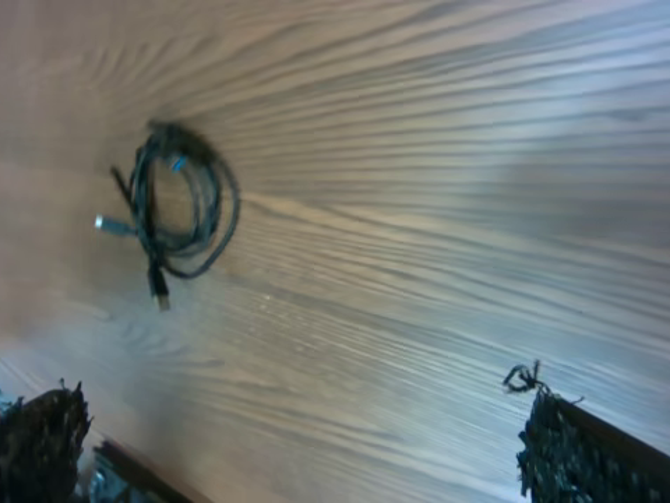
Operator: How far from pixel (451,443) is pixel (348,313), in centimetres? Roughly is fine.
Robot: 11 centimetres
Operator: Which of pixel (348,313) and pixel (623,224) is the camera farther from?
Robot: Pixel (348,313)
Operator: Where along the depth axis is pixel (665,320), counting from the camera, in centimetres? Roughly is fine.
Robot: 23 centimetres
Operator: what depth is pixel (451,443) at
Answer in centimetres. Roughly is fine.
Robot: 31 centimetres
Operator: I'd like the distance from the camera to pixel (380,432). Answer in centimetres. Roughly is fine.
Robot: 34 centimetres
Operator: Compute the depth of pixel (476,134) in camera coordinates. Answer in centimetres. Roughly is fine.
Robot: 25 centimetres
